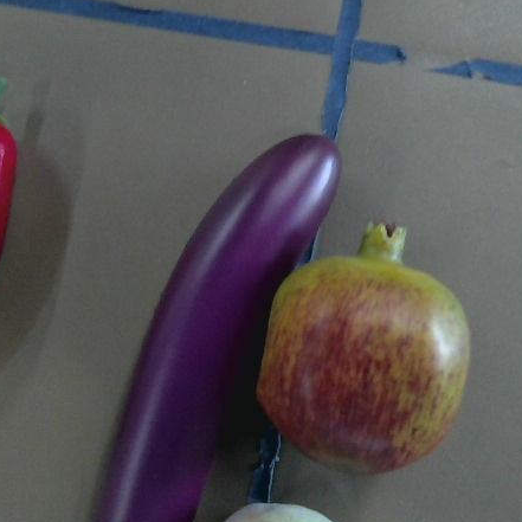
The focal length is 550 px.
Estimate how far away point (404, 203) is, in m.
0.243
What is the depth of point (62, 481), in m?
0.235
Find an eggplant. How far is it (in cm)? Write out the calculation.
Position in the image: (255, 232)
Endpoints: (153, 317), (246, 357)
Span in the image = √((246 - 153)² + (357 - 317)²) = 101 px
Actual span ≈ 4.0 cm
Distance = focal length · actual span / span in the image = 550 · 4.0 / 101 = 21.8 cm
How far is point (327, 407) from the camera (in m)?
0.166
